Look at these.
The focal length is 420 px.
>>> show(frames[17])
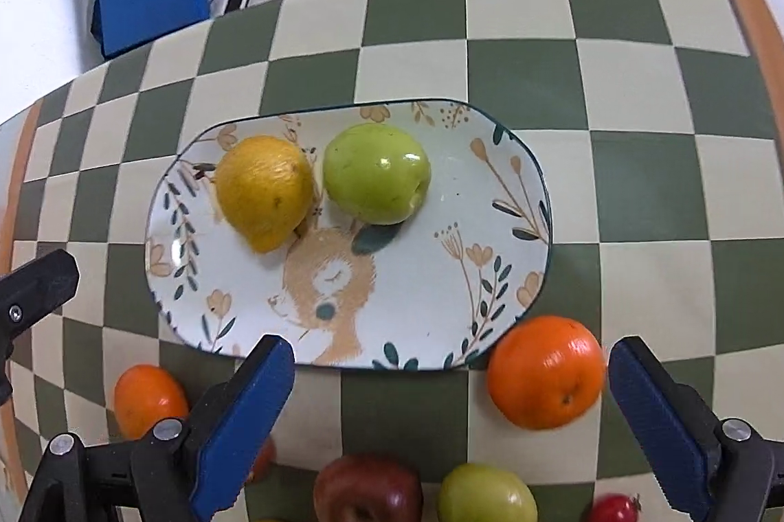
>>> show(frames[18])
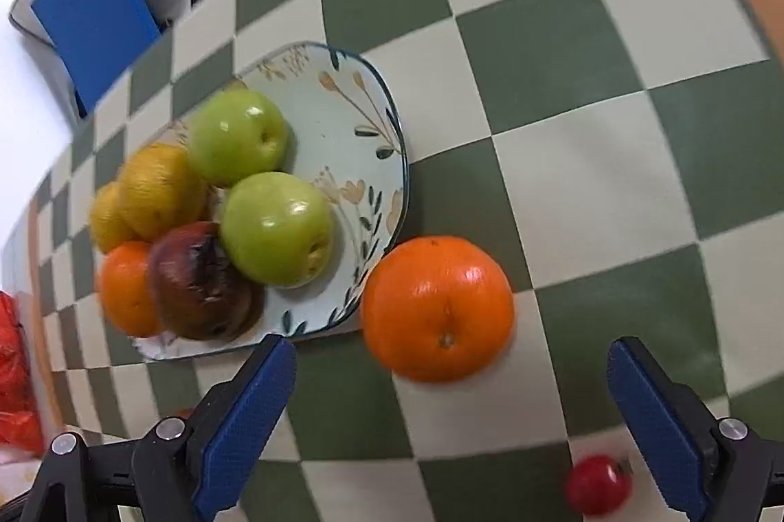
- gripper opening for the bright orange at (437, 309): 0.060 m
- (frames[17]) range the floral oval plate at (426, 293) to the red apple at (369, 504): 0.124 m
